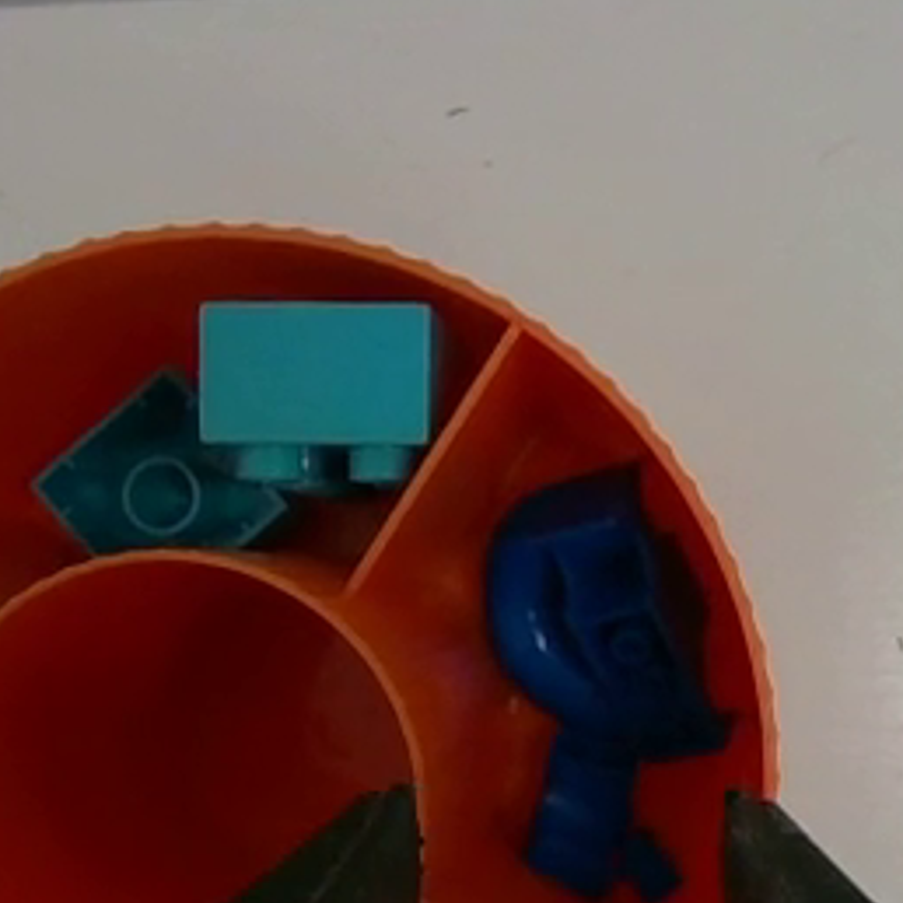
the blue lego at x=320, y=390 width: 3.2 cm
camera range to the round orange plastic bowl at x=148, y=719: 22.0 cm
